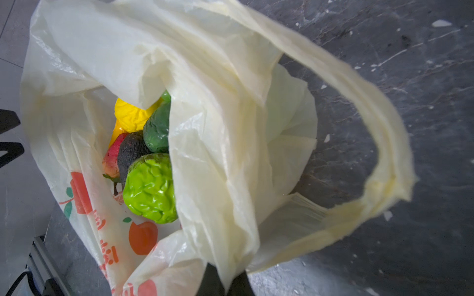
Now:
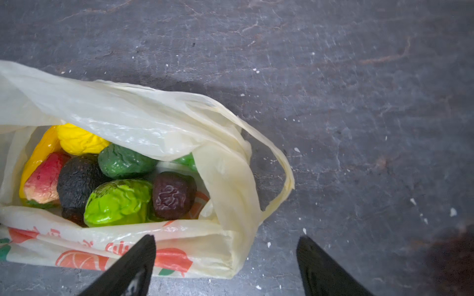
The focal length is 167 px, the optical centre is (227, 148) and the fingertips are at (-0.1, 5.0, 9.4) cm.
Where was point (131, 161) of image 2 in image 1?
[164, 131]
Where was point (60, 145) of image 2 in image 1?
[121, 125]
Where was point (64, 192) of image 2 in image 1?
[120, 167]
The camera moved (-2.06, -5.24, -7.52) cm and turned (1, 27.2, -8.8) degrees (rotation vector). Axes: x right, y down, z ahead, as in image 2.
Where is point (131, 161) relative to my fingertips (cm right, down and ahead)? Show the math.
In image 1: (164, 131)
Lens distortion: small
Without the rotation = (164, 131) rotated by (-1, -27.2, 8.8) degrees = (49, 107)
Shift in x = 49 − 131 = -82 px
Pixels from centre = 49 − 227 = -178 px
Depth = (focal length × move right − pixels from centre × move ahead) / shift = (167 × (-2.06) − (-178) × (-7.52)) / (-82) = (-344.02 − 1338.56) / (-82) = -1682.58 / (-82) = 20.5 cm
Right of the camera = (x − centre x) × depth / focal length = (131 − 227) × 20.5 / 167 = -11.8 cm
Down from the camera = (y − centre y) × depth / focal length = (161 − 148) × 20.5 / 167 = 1.6 cm
Offset = (right, down, depth) − fingertips = (-11.8, 1.6, 20.5) − (-0.1, 5.0, 9.4) = (-11.7, -3.4, 11.1) cm
Would the fingertips close on that exact spot? no
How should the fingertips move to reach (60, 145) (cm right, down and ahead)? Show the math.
In image 1: (121, 125)
Lens distortion: small
Without the rotation = (121, 125) rotated by (-1, -27.2, 8.8) degrees = (-46, 79)
Shift in x = -46 − 60 = -106 px
Pixels from centre = -46 − 227 = -273 px
Depth = (focal length × move right − pixels from centre × move ahead) / shift = (167 × (-2.06) − (-273) × (-7.52)) / (-106) = (-344.02 − 2052.96) / (-106) = -2396.98 / (-106) = 22.6 cm
Right of the camera = (x − centre x) × depth / focal length = (60 − 227) × 22.6 / 167 = -22.6 cm
Down from the camera = (y − centre y) × depth / focal length = (145 − 148) × 22.6 / 167 = -0.4 cm
Offset = (right, down, depth) − fingertips = (-22.6, -0.4, 22.6) − (-0.1, 5.0, 9.4) = (-22.5, -5.4, 13.2) cm
Would the fingertips close on that exact spot? no
